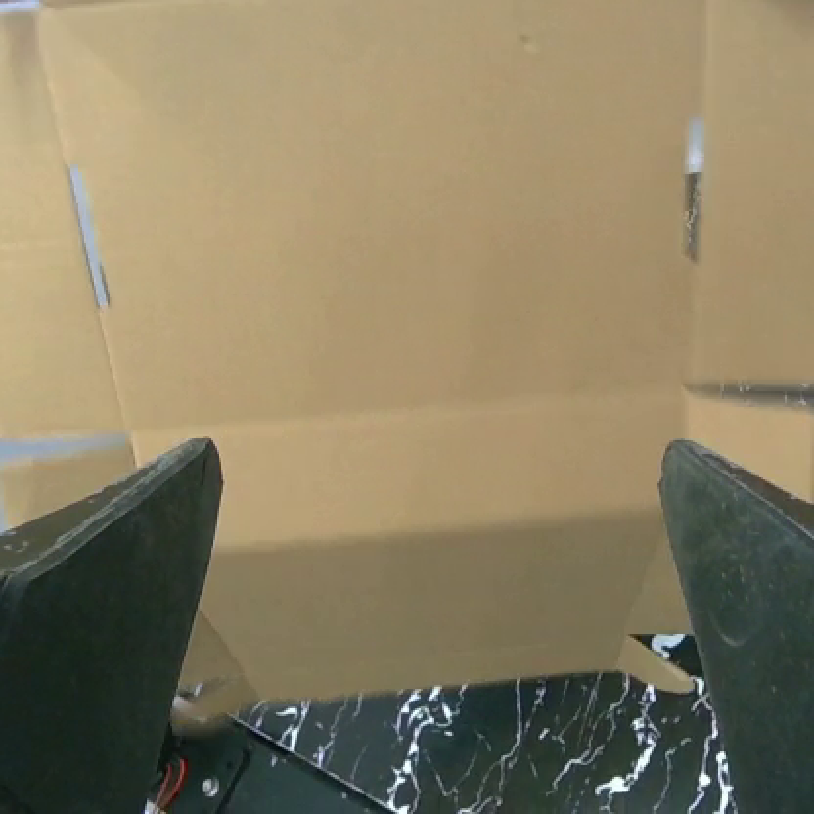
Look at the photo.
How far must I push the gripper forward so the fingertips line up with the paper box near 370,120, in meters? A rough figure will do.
Around 0.19 meters
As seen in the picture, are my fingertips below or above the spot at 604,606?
Above
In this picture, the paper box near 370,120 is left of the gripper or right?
Left
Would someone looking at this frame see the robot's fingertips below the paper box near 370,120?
Yes
